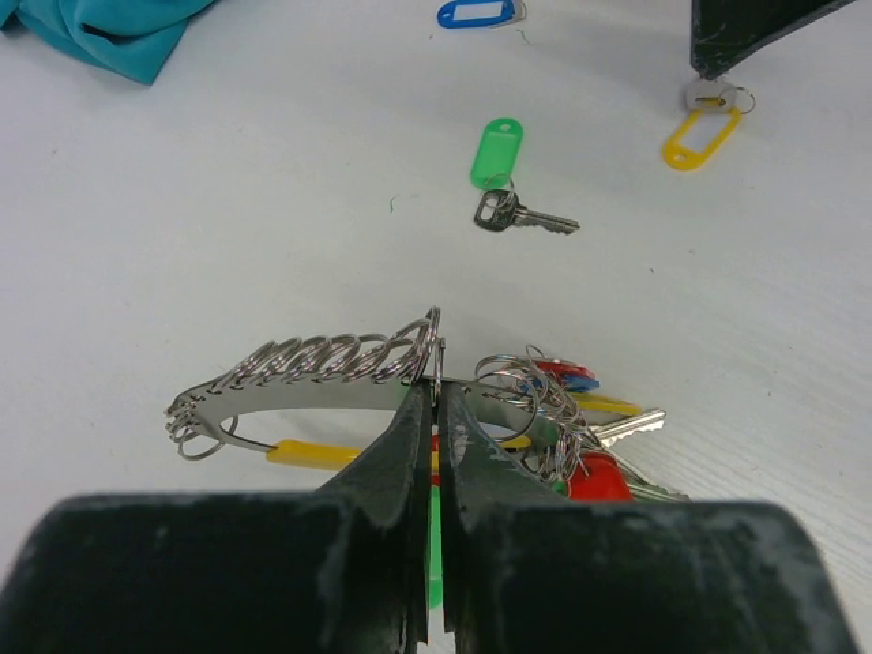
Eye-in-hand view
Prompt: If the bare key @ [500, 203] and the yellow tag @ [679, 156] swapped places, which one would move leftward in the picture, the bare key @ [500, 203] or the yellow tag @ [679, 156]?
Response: the yellow tag

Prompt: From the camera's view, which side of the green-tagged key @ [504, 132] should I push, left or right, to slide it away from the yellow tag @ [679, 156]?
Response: right

